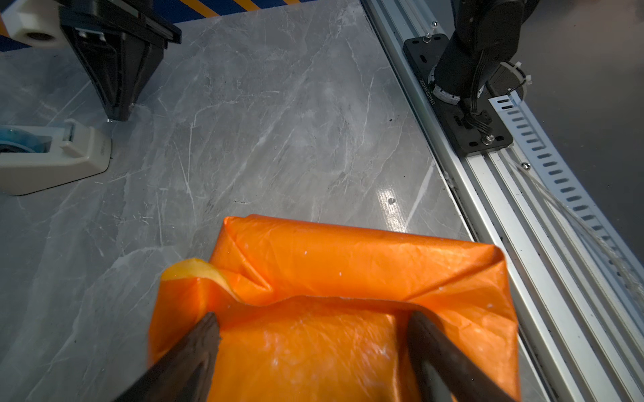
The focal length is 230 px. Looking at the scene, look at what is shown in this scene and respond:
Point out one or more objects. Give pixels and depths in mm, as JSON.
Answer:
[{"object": "wrapping paper", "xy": [348, 265], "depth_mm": 111}, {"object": "white tape dispenser", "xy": [52, 156], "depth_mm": 251}]

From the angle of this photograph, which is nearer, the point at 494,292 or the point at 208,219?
the point at 494,292

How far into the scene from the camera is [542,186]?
255mm

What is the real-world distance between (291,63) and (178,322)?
35.1 cm

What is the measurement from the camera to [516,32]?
8.40 inches

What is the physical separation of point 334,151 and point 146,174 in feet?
0.765

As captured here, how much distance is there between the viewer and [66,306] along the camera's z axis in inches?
8.77

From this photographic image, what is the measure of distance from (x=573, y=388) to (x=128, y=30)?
48.0 centimetres

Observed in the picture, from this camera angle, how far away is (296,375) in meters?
0.086

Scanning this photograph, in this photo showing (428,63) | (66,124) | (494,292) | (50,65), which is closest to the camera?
(494,292)

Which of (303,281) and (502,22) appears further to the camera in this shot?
(502,22)

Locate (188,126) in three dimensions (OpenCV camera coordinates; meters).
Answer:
(-0.170, -0.088, 0.303)

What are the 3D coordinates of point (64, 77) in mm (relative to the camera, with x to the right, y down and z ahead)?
(-385, -172, 346)

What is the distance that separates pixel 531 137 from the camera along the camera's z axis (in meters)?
0.285

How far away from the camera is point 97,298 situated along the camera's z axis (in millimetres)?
224

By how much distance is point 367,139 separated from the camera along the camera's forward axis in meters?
0.289

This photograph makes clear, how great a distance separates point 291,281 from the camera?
0.105 metres

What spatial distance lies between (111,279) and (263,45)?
0.357 metres
